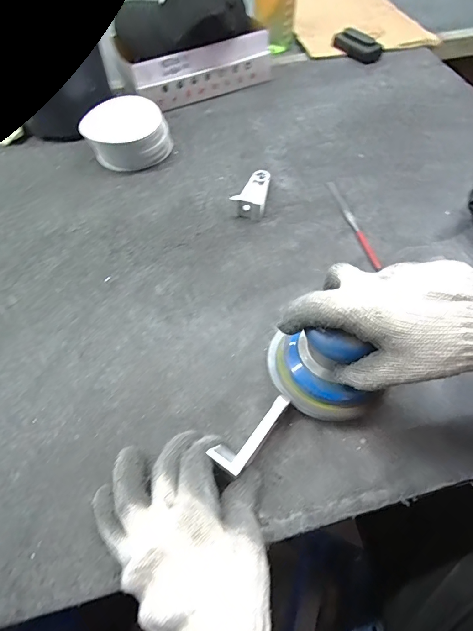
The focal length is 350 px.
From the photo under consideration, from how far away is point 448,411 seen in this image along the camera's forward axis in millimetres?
358

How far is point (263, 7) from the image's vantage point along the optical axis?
0.712 metres

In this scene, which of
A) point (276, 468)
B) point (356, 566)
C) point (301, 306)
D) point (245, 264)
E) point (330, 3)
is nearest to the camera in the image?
point (301, 306)

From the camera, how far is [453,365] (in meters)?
0.246

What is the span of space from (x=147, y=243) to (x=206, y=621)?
404 mm

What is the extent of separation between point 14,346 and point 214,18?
1.841 feet

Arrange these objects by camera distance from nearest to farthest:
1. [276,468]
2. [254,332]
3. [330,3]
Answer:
[276,468] < [254,332] < [330,3]

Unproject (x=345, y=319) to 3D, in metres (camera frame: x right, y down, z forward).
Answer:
(0.083, 0.003, 0.271)

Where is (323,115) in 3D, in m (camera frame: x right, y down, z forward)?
(0.158, -0.362, 0.642)

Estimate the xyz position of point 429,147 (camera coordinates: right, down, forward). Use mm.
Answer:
(319, -277, 586)

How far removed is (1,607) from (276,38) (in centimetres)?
99.7

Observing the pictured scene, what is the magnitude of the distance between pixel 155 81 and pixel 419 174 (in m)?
0.464

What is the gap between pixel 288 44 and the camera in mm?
814

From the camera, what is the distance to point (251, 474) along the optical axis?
12.11 inches

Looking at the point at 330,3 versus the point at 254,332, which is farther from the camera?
the point at 330,3

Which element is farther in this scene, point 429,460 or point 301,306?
point 429,460

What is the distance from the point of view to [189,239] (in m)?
0.486

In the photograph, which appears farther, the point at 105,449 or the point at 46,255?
the point at 46,255

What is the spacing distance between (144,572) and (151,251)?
0.353 metres

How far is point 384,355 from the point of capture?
0.272 m

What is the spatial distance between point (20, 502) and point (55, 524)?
0.132 feet

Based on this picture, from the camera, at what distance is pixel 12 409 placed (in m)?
0.362

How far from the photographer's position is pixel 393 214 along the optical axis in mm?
508
